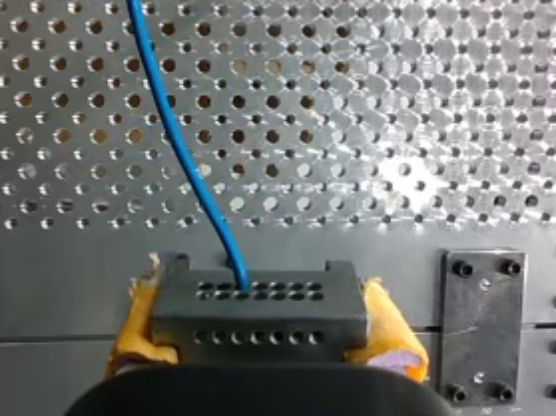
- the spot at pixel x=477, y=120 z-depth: 37 cm
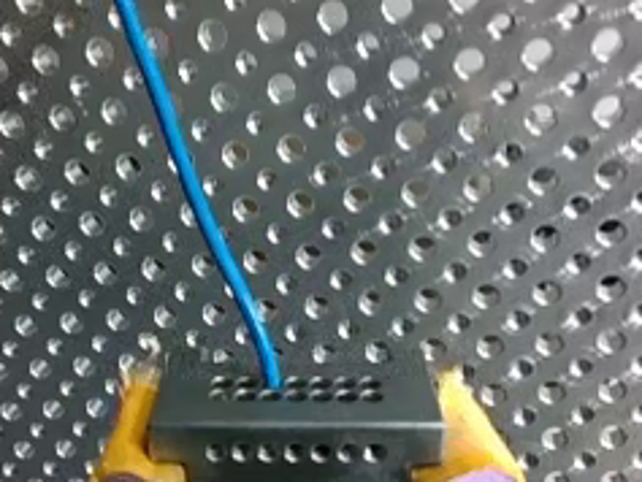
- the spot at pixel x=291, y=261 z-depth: 29 cm
